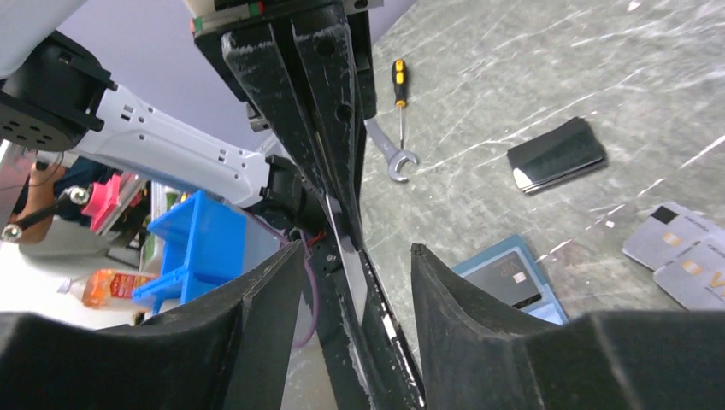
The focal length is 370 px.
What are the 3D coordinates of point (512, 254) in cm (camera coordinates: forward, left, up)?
(38.8, -15.0, -5.4)

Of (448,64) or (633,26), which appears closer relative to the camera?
(633,26)

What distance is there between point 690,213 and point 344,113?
0.320 meters

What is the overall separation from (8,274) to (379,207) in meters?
2.796

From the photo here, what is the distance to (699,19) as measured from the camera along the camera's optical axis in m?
0.370

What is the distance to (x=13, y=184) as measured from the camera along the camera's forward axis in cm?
77.9

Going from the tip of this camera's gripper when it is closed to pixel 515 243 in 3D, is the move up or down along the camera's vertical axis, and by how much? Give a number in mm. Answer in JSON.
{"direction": "down", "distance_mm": 24}

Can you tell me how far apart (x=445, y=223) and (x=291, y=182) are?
0.217 metres

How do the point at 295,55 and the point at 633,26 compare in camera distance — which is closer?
the point at 295,55

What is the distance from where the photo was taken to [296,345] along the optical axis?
21.66 inches

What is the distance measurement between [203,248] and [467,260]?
45.9cm

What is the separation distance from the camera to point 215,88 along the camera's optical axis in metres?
0.705

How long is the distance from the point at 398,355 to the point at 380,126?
349 millimetres

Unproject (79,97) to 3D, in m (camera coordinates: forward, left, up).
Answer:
(0.342, 0.270, 0.098)

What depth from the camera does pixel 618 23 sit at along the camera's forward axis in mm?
419

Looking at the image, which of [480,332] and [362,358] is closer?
[480,332]

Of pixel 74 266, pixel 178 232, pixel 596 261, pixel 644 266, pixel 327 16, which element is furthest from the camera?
pixel 74 266

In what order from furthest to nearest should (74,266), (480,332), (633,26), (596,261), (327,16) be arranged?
(74,266) → (633,26) → (596,261) → (327,16) → (480,332)

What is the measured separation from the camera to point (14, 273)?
2.248 m

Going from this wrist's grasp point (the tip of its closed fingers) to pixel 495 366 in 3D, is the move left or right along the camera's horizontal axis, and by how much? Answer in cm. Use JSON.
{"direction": "right", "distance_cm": 2.2}

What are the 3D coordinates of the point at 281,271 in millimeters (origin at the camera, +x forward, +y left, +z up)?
(112, 26, -21)

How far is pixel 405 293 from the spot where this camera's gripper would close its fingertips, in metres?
0.341

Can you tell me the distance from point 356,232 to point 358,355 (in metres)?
0.328

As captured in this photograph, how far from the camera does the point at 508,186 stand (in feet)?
1.431

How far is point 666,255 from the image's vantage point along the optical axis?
31.2cm

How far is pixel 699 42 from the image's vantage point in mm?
363

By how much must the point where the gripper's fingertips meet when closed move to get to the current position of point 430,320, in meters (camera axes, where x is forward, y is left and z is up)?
(-0.053, -0.022, -0.012)
